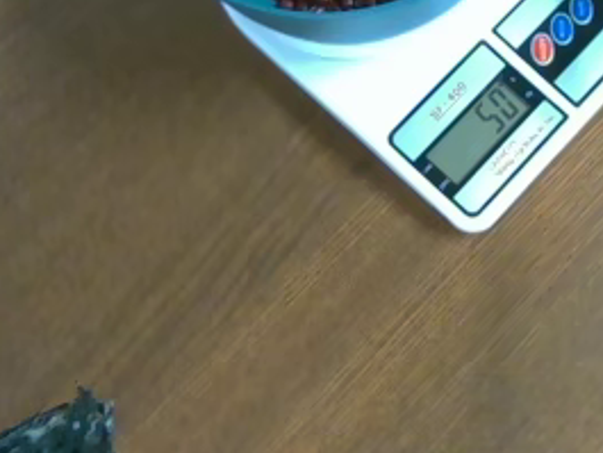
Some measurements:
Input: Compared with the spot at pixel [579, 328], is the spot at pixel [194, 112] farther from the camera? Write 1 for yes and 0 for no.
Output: 1
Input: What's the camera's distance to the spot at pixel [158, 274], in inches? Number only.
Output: 14.8
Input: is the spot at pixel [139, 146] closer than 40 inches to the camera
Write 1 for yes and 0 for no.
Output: 1
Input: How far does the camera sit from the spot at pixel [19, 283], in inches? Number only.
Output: 15.4
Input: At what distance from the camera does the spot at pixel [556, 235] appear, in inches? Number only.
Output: 13.2
